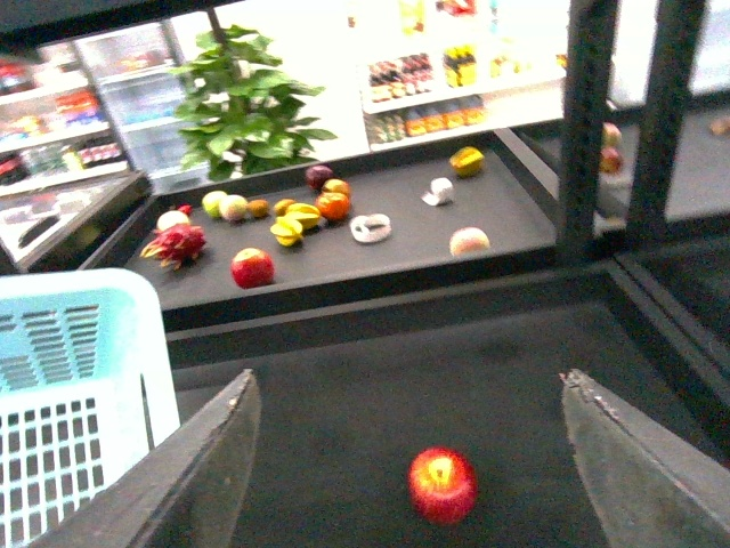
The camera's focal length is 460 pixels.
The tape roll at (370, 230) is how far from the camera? About 109.9 cm
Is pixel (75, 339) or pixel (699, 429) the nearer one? Pixel (75, 339)
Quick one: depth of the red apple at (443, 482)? About 50.6 cm
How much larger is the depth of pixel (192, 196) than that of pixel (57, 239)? About 35.9 cm
